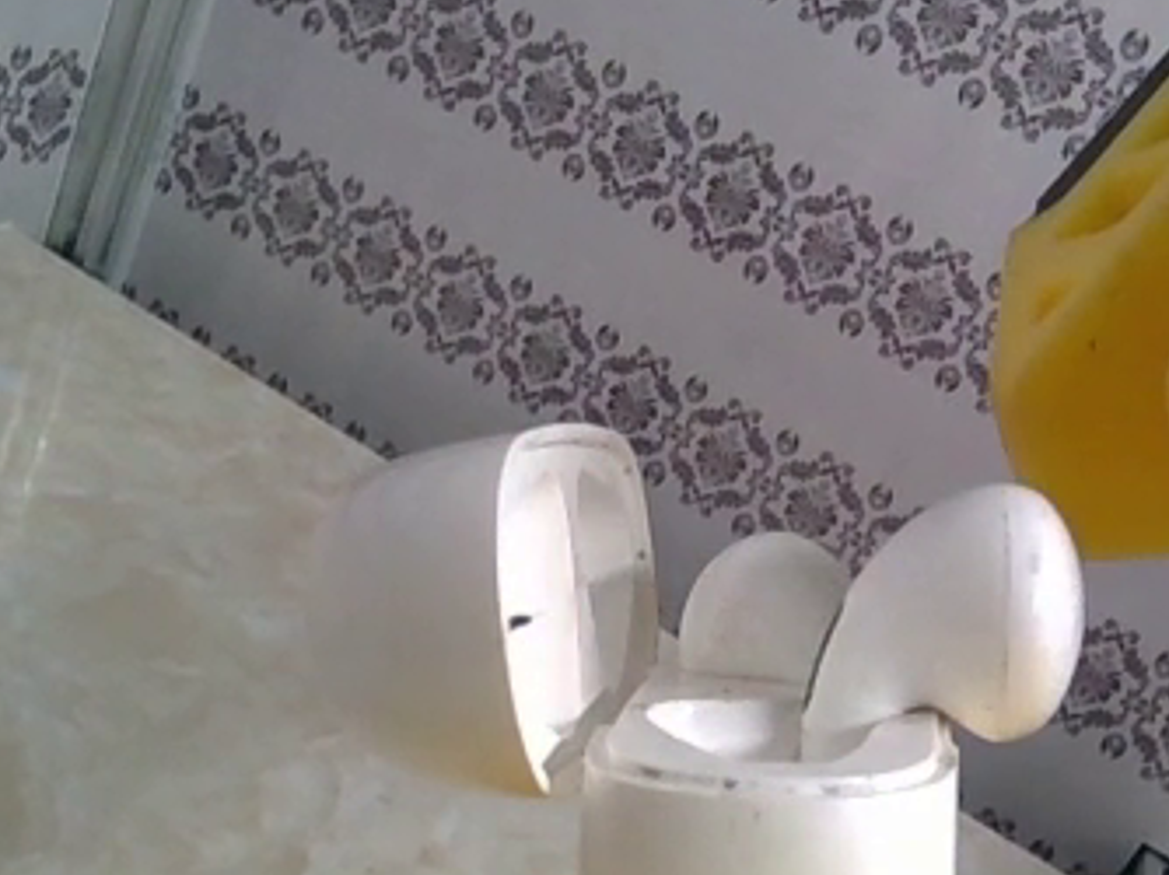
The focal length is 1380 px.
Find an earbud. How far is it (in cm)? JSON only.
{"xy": [960, 624], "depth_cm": 8.2}
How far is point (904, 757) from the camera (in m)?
0.076
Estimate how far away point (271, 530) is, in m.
0.641
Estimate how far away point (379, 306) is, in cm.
82.3
